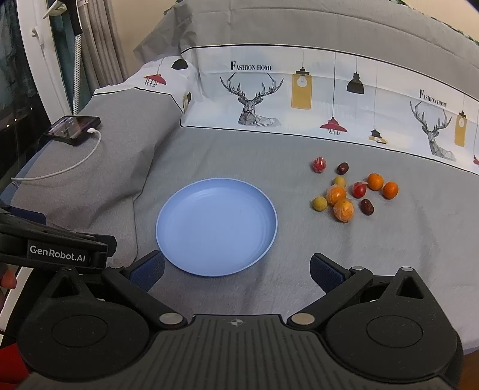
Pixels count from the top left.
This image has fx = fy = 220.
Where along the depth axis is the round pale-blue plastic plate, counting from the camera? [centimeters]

The depth at the round pale-blue plastic plate is 37.8 cm.

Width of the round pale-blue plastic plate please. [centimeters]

The round pale-blue plastic plate measures 20.0 cm across.

